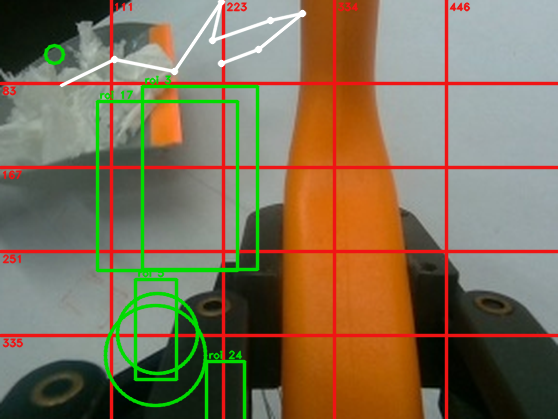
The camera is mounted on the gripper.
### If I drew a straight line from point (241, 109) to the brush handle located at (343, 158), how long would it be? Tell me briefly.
It comes to 26.3 cm.

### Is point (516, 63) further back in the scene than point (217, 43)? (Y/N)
N

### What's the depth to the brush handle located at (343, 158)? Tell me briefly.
8.8 cm from the camera.

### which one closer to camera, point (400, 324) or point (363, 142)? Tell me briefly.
Closer: point (400, 324)

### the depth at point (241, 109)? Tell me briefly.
I'd estimate 33.8 cm.

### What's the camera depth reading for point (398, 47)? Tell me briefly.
Point (398, 47) sits about 32.8 cm away.

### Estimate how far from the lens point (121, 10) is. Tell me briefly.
Point (121, 10) sits about 53.8 cm away.

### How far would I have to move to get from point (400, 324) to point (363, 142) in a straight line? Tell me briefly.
Around 3.9 cm, point to point.

